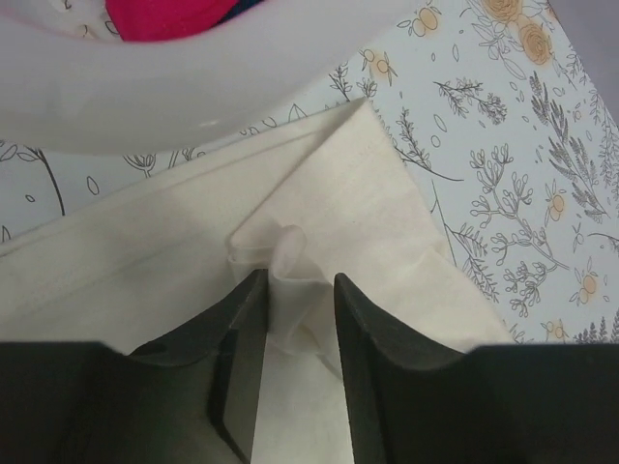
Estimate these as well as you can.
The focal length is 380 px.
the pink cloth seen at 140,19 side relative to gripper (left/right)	left
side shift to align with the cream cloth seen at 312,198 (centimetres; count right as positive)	0.6
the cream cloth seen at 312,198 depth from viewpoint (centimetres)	16.8
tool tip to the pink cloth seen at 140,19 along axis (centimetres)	5.8
